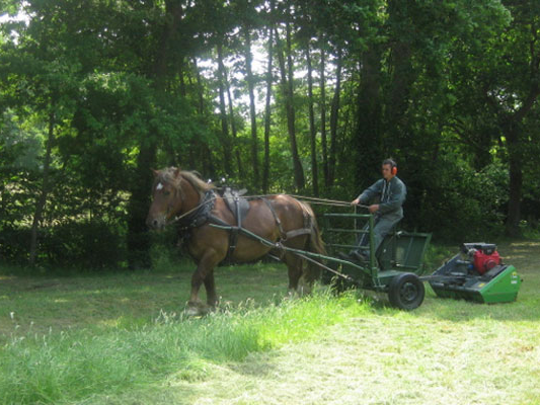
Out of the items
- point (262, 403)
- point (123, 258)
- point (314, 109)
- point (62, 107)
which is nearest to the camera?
point (262, 403)

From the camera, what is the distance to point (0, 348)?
6.32 meters

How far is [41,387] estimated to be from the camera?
14.0ft

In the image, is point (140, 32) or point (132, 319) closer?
point (132, 319)

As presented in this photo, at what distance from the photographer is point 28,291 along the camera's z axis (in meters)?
11.7

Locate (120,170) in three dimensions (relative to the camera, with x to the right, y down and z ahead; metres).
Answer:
(-3.72, -0.79, 15.20)

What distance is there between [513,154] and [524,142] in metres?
0.58

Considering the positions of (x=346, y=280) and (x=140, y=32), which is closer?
(x=346, y=280)

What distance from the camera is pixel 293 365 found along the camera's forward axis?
211 inches

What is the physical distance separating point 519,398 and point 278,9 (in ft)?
41.9

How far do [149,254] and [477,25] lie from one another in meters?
9.39

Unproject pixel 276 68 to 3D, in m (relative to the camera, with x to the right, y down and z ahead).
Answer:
(0.20, -4.59, 21.16)

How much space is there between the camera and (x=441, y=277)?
371 inches

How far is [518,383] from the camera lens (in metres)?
4.98

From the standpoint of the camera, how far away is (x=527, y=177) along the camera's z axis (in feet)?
80.8

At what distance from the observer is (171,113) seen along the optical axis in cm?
1395

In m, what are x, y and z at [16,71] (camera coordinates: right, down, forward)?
(-5.10, -2.64, 12.27)

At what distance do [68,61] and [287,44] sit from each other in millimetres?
8446

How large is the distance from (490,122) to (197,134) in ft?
39.8

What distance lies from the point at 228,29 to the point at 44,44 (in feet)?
15.6

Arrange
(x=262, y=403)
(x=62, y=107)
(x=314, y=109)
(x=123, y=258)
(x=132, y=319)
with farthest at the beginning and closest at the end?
(x=314, y=109) > (x=123, y=258) > (x=62, y=107) > (x=132, y=319) > (x=262, y=403)

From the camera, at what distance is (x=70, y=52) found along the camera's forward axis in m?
12.9

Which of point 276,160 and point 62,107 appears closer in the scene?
point 62,107
